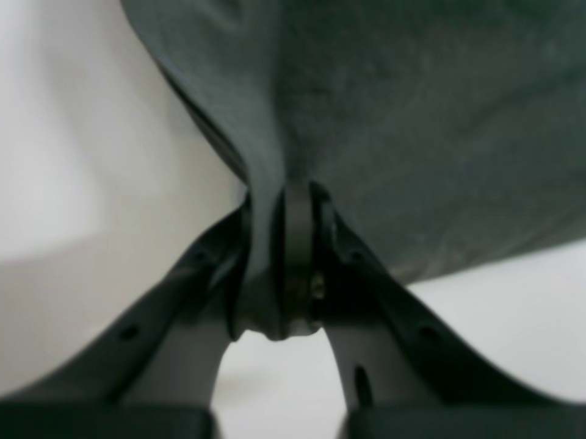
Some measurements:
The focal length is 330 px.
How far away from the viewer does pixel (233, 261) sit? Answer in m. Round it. 0.09 meters
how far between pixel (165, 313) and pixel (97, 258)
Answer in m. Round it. 0.08 meters
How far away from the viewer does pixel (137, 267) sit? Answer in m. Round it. 0.13 meters
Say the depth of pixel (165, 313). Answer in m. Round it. 0.06 meters
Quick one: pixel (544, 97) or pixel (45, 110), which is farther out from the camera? pixel (544, 97)
